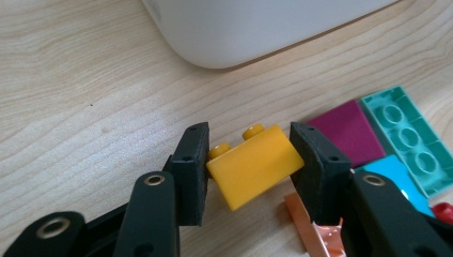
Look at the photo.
1. Which of the two, the yellow brick at [254, 164] or the white bin at [256, 27], is further from the camera?
the white bin
2. Is the width of the yellow brick at [254, 164] above 4cm? True or false?
false
3. Please tell me how long the yellow brick at [254, 164] is.
3.1cm
4. Which is nearest the camera out of the purple brick at [349, 131] and the teal plate at [411, 139]?
the purple brick
5. The teal plate at [411, 139] is how far from the wooden table at [80, 80]?
20.2cm
